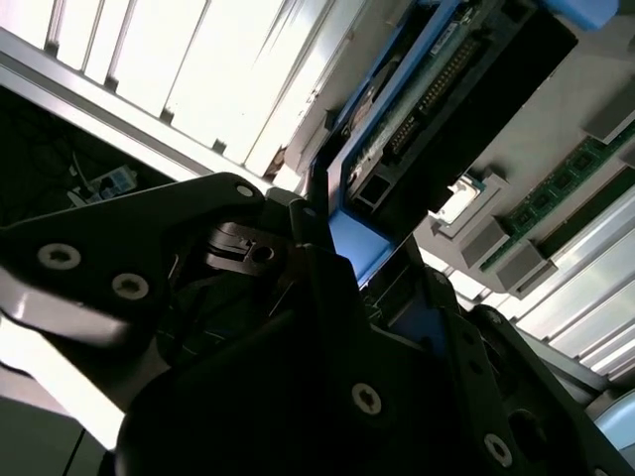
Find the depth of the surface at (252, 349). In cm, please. 7.3 centimeters
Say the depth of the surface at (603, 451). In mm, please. 86 millimeters
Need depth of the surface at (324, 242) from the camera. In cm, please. 10.6 centimeters
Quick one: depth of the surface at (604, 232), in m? 0.287 meters
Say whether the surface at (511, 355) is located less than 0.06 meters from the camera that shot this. No
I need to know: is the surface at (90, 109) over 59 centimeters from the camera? No
